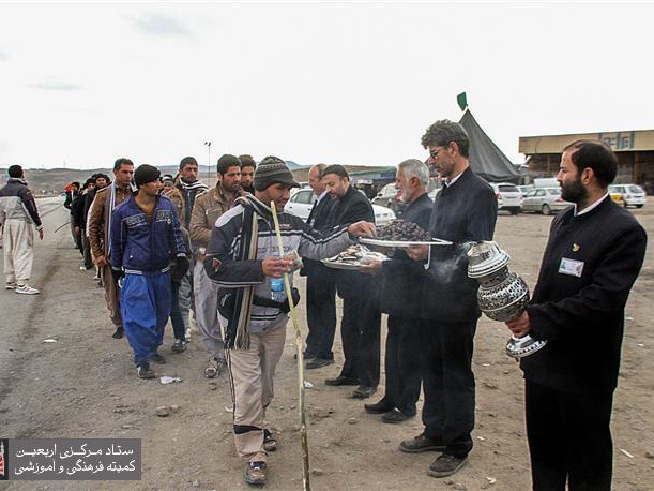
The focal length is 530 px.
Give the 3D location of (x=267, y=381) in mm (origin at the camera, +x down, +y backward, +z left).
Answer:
(967, -3812, 428)

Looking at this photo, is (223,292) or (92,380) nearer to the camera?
(223,292)

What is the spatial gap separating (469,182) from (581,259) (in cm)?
109

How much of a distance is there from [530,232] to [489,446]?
16.6 metres

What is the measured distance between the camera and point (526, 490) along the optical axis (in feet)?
11.0

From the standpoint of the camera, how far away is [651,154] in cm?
4271

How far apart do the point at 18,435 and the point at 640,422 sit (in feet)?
16.0

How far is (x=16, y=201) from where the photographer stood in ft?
30.5

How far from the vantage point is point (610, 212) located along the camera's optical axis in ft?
8.36

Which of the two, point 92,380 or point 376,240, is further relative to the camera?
point 92,380

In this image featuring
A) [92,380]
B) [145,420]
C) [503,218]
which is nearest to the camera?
[145,420]

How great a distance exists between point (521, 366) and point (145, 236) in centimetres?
385

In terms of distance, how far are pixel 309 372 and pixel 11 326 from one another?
4364 mm

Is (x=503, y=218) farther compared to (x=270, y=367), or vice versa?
(x=503, y=218)

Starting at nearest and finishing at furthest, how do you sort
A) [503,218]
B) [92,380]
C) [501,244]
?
[92,380] < [501,244] < [503,218]

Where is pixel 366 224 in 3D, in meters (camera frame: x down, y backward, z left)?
(-0.15, -3.78, -0.28)

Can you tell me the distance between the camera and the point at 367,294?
500cm

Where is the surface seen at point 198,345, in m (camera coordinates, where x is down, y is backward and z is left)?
(1.21, -6.45, 1.55)

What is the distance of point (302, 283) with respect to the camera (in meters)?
10.4

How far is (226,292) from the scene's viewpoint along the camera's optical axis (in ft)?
11.5

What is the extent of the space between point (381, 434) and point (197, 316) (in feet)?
7.31

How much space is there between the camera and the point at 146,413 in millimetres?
4587

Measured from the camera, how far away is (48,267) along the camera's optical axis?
1221 centimetres
